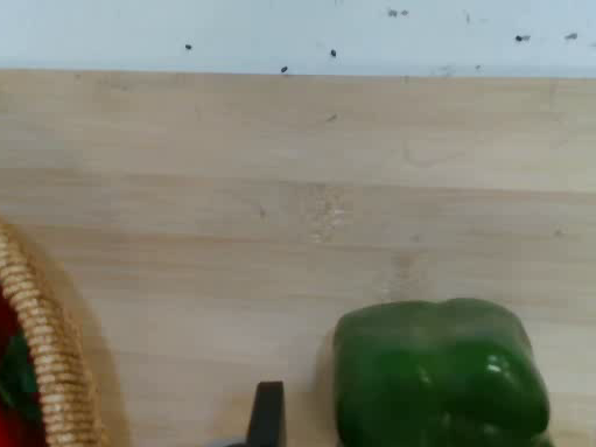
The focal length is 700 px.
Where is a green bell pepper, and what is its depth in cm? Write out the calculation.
Location: (442, 411)
Edges: (336, 412), (547, 401)
Size in the image = √((547 − 336)² + (412 − 401)²) = 211 px
Real size ≈ 5.2 cm
Distance = focal length × real size ÷ size in the image = 700 × 5.2 ÷ 211 = 17.3 cm
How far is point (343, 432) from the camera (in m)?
0.182
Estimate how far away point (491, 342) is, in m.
0.177
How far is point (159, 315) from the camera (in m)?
0.281
